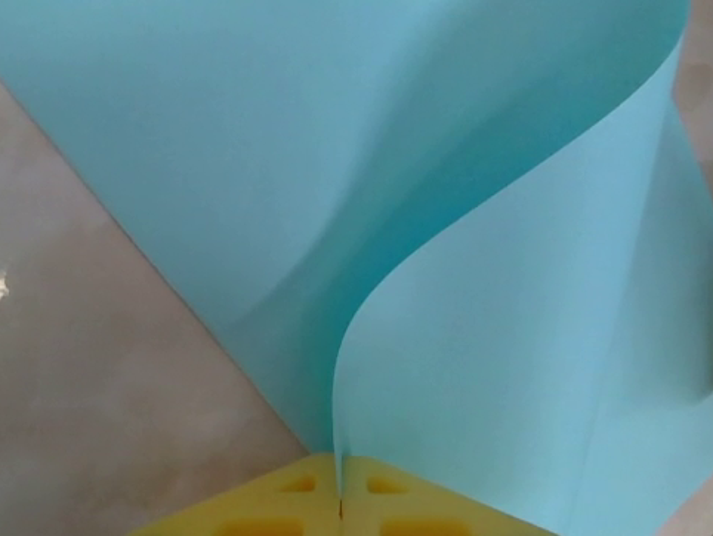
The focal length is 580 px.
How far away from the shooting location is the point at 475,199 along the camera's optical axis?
0.341 feet

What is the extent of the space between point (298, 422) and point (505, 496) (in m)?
0.046

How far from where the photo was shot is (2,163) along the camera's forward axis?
7.4 centimetres

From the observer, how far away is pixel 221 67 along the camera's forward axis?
8.3cm

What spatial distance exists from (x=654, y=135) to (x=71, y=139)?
0.344 feet

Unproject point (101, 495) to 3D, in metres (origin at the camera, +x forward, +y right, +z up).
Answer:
(0.085, -0.038, -0.034)

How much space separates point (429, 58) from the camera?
0.316 ft

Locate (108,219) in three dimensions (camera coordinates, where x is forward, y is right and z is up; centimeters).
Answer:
(8.0, -3.5, 0.7)

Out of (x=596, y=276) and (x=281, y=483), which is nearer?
(x=281, y=483)

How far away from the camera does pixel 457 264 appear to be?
10.3 centimetres

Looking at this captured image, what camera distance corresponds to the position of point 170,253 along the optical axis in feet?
0.275

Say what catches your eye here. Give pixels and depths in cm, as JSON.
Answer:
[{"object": "paper sheet", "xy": [244, 104], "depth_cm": 8.5}]

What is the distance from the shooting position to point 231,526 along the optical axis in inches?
2.72

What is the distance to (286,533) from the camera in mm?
70

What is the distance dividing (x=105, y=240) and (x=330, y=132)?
0.122 ft

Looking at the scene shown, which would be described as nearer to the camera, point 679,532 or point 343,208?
point 343,208

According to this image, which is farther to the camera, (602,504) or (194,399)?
(602,504)
